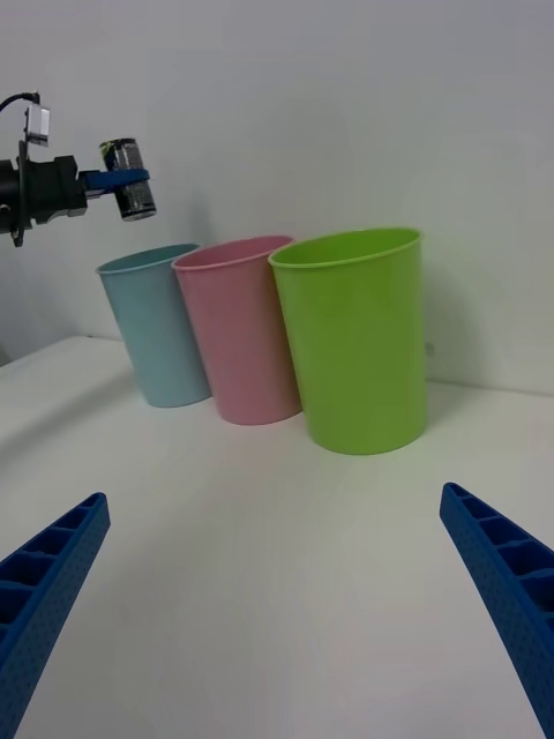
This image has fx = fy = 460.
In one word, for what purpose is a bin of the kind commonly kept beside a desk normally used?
Waste
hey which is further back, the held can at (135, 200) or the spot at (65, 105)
spot at (65, 105)
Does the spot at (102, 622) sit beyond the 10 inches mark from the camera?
yes
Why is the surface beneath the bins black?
It is white, not black.
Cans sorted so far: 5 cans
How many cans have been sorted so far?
So far, 5 cans have been sorted.
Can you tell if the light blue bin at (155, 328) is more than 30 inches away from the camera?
no
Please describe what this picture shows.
A robotic gripper on the left holds a can near three bins, coloured light blue, pink and green, which stand in a row on a white surface, while two blue gripper fingers appear in the foreground.
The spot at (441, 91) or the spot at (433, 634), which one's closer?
spot at (433, 634)
